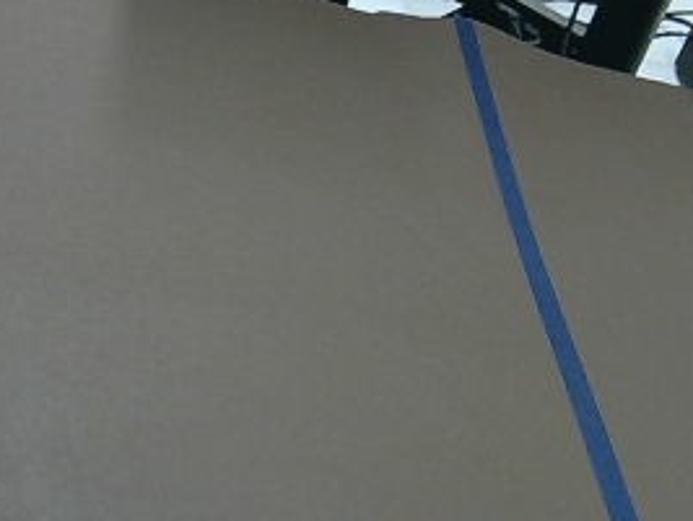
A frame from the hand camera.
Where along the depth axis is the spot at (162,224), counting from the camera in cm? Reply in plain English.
The camera is 40.9 centimetres from the spot at (162,224).
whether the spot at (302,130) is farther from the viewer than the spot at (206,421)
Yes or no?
Yes.
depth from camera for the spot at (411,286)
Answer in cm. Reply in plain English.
The spot at (411,286) sits about 42.4 centimetres away.
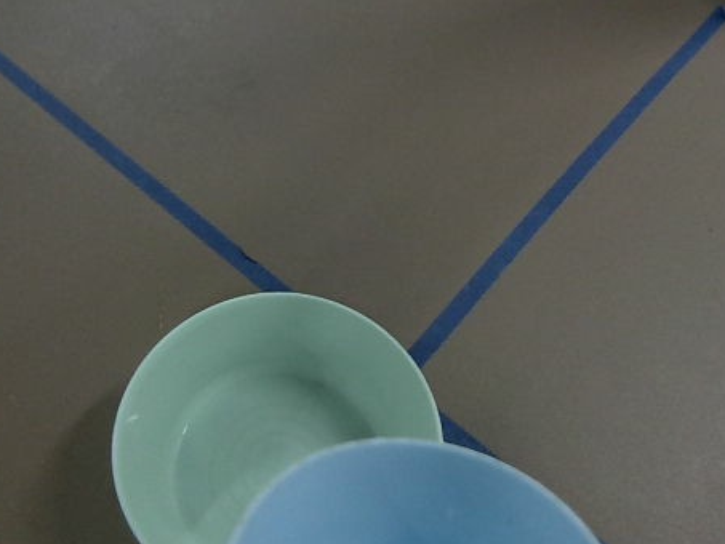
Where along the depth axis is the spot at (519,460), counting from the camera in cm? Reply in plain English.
The camera is 32.3 centimetres from the spot at (519,460).
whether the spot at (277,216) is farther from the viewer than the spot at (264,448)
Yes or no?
Yes.
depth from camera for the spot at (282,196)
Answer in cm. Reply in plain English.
The spot at (282,196) sits about 38.4 centimetres away.
